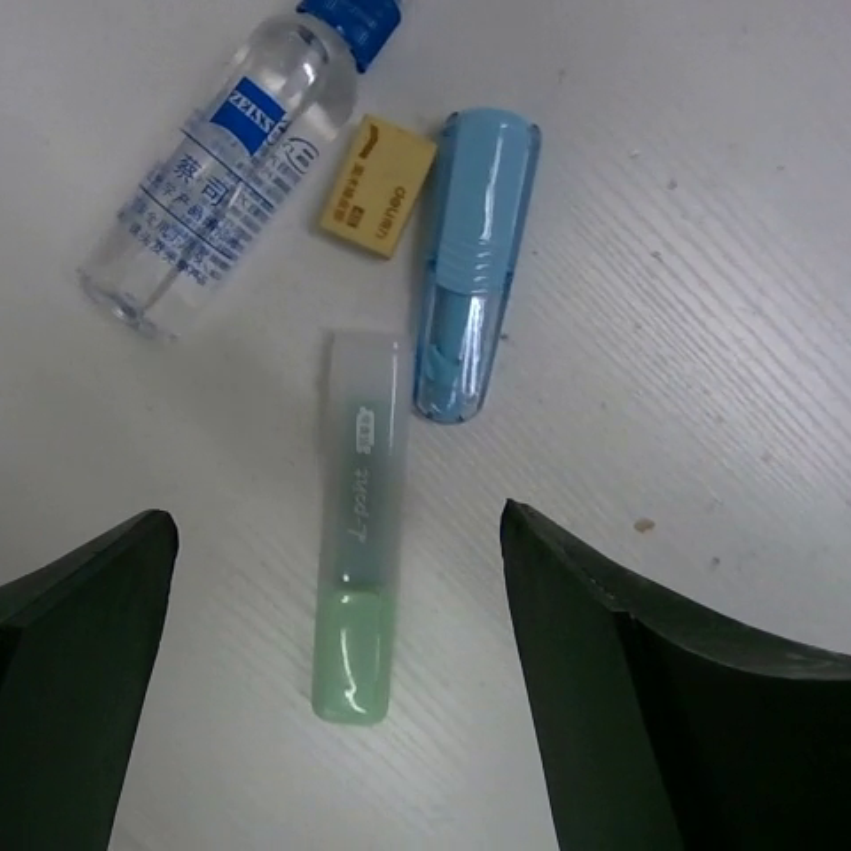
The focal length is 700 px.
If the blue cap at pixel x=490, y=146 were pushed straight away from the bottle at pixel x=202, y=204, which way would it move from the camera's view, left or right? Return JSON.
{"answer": "right"}
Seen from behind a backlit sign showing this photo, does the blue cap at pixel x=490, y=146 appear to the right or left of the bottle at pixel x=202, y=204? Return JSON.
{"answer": "left"}
